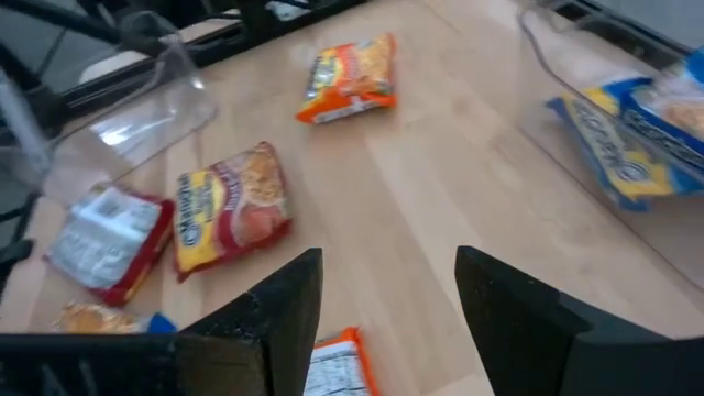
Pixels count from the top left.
Which way and how far, horizontally and vertically, to line the fingers up with the orange Maruchan noodle packet at 350,84 (cm)? Round it.

Left: 2 cm / up: 4 cm.

Compute the lateral displacement of the blue-and-yellow packet at 636,177 from the center of the fingertips. In cm, please. Round it.

Right: 19 cm.

how far do I still have to push forward to be even with the blue-and-yellow packet at 636,177
In cm, please. Round it.

Around 15 cm.

What's the forward offset of the orange Maruchan noodle packet at 350,84 from the fingertips along the tool axis (cm)? Round it.

Around 31 cm.

